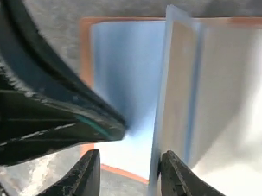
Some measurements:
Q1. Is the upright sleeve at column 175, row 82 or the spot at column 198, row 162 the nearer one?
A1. The upright sleeve at column 175, row 82 is closer to the camera.

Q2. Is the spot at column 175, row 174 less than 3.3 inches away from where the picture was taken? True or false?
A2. False

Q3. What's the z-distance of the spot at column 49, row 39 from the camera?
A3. The camera is 10.5 inches from the spot at column 49, row 39.

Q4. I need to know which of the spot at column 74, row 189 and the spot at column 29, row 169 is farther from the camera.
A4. My answer is the spot at column 29, row 169.

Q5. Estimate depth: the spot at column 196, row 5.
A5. Depth: 7.7 inches.

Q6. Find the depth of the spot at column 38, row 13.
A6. I'd estimate 10.7 inches.

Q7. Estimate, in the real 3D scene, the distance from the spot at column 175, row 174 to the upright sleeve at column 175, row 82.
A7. I'd say 2.6 inches.

